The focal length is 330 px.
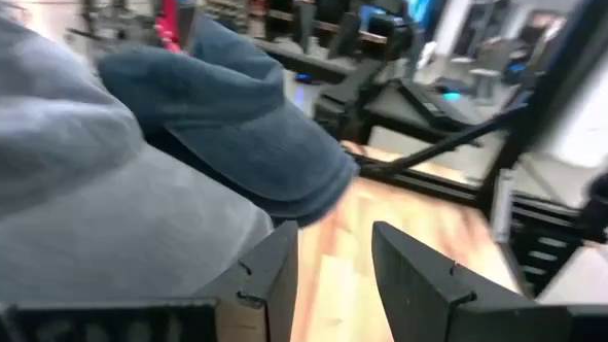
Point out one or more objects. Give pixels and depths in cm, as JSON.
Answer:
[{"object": "grey cap", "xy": [67, 203], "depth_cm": 15.1}]

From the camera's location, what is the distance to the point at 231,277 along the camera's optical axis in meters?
0.068

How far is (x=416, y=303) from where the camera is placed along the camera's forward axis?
0.072 metres

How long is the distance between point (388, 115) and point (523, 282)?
1.949ft

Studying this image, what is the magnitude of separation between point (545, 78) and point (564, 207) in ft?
1.150

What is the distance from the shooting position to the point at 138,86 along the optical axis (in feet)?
0.772

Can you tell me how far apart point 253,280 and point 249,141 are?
0.214 metres

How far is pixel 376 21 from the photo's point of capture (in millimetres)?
465

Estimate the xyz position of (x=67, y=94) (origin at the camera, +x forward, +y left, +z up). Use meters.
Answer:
(0.185, 0.132, 0.043)

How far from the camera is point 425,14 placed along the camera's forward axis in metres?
1.368

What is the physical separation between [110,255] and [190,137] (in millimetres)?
119

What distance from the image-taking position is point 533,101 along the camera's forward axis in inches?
24.48

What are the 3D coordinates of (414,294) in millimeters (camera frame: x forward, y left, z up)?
(73, -24, -27)

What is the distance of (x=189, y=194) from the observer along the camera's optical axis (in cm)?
20.0

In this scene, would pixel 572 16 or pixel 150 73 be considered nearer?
pixel 150 73

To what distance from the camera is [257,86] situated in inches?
10.84

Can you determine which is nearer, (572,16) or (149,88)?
(149,88)

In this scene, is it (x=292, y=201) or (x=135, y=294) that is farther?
(x=292, y=201)
